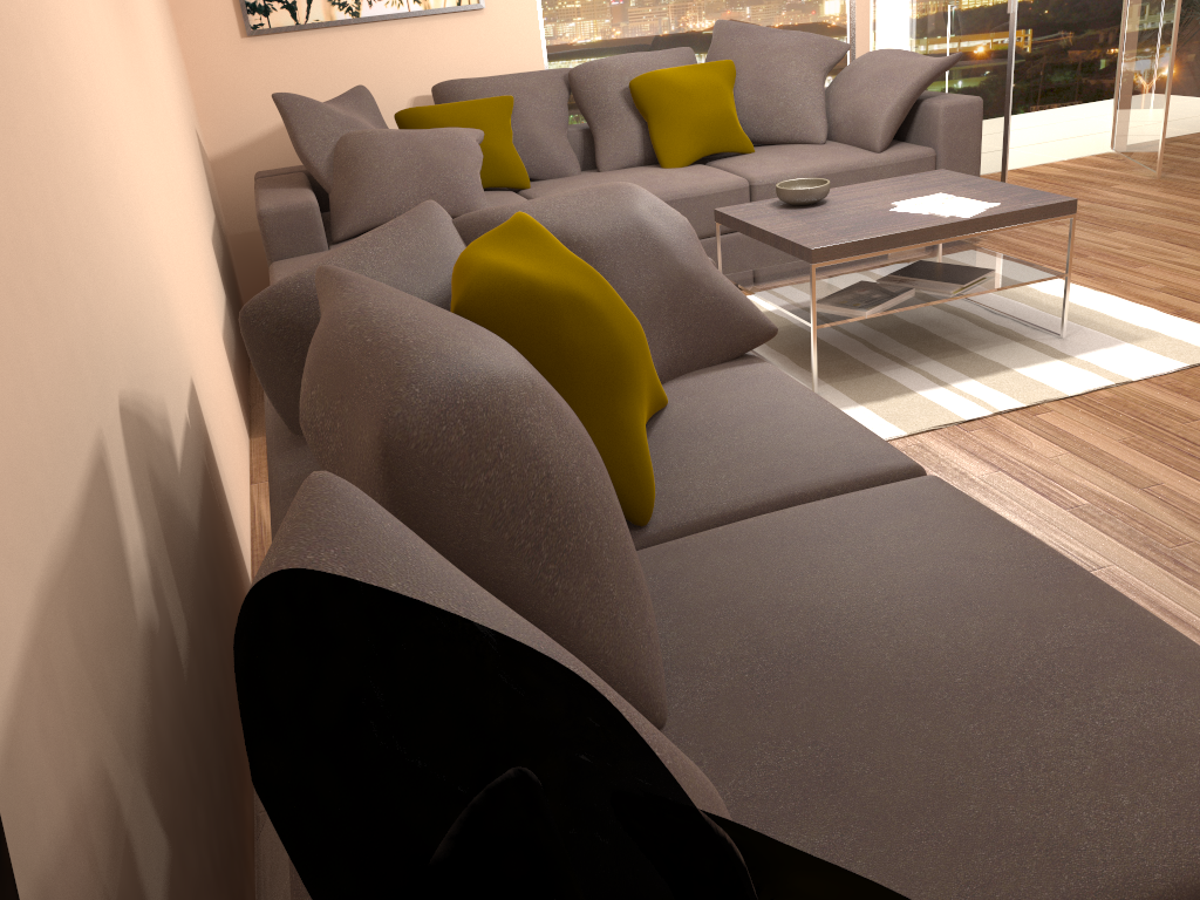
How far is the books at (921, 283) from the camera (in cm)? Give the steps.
Endpoints: (879, 279), (963, 290)
Physical size ≈ 33.6 cm
Size in the image = sqrt((963 - 879)^2 + (290 - 279)^2) = 85 px
Focal length ≈ 1040 px
Depth = focal length * physical size / size in the image = 1040 * 33.6 / 85 = 411.1 cm
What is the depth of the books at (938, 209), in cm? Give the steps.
Endpoints: (892, 206), (999, 206)
Physical size ≈ 40.8 cm
Size in the image = 999 - 892 = 107 px
Depth = focal length * physical size / size in the image = 1040 * 40.8 / 107 = 396.6 cm
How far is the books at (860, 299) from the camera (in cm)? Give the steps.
Endpoints: (817, 313), (911, 286)
Physical size ≈ 37.5 cm
Size in the image = sqrt((911 - 817)^2 + (313 - 286)^2) = 98 px
Depth = focal length * physical size / size in the image = 1040 * 37.5 / 98 = 398.0 cm
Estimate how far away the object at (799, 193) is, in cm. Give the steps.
Endpoints: (775, 190), (829, 190)
Physical size ≈ 22.2 cm
Size in the image = 829 - 775 = 54 px
Depth = focal length * physical size / size in the image = 1040 * 22.2 / 54 = 427.6 cm
